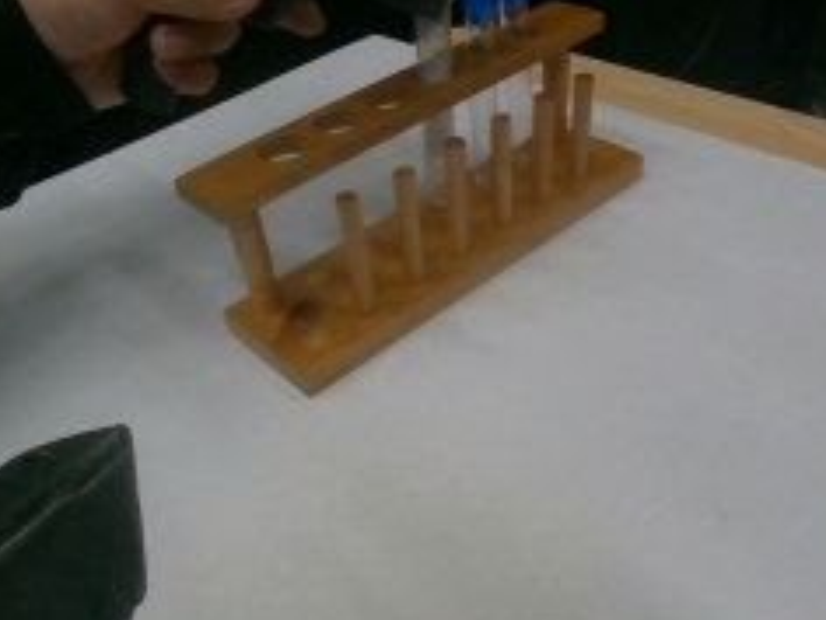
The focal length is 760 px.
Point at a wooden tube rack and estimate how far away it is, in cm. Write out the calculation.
Position in the image: (316, 317)
Opposite edges: (375, 86), (471, 289)
Size in the image = √((471 − 375)² + (289 − 86)²) = 225 px
Real size ≈ 10.3 cm
Depth = focal length × real size / size in the image = 760 × 10.3 / 225 = 34.8 cm
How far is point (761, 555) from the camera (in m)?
0.259
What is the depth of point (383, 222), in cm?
40.3
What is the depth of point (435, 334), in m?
0.358
